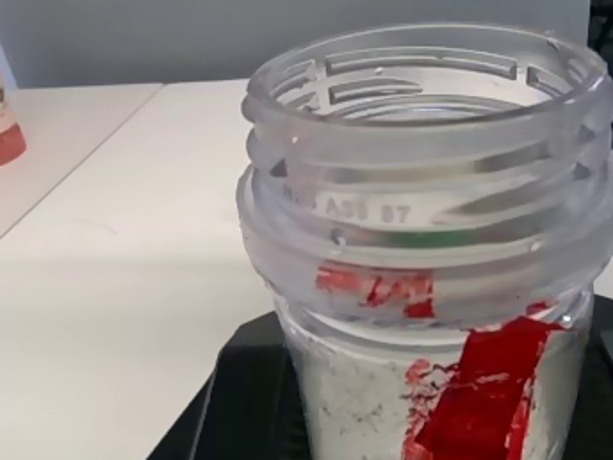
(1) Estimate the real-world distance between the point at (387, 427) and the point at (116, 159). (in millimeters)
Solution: 507 mm.
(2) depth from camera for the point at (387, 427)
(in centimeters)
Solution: 7.0 cm.
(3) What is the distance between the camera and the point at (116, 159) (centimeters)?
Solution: 54.9 cm.
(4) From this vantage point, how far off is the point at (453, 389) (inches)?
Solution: 2.6 in.
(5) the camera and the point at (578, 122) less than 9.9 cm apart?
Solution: Yep.
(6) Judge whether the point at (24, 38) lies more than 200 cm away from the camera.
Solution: Nope.
